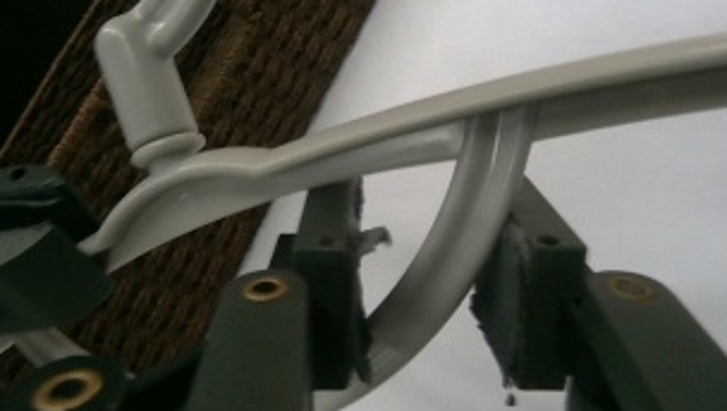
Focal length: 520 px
* **camera depth of point (115, 180):** 26.8 cm.
* **viewer distance to point (613, 39):** 20.4 cm.
* **point (29, 397) range from camera:** 5.7 cm.
* **point (154, 132) vs point (501, 240) closest:** Point (501, 240).
* **camera depth of point (247, 142):** 30.9 cm.
